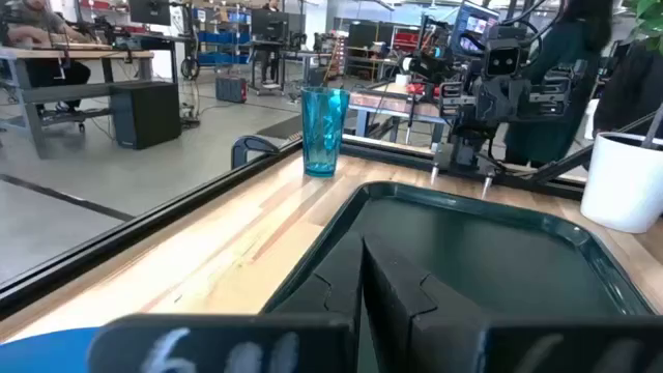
Input: Figure out the length of the cup located at column 325, row 102. I need it in cm.
Output: I'd say 16.5 cm.
Input: The white pot located at column 623, row 198 is how far from the cup located at column 325, row 102 in cm?
Output: ~50.4 cm
Input: Does the width of the cup located at column 325, row 102 exceed 9 cm?
Output: No.
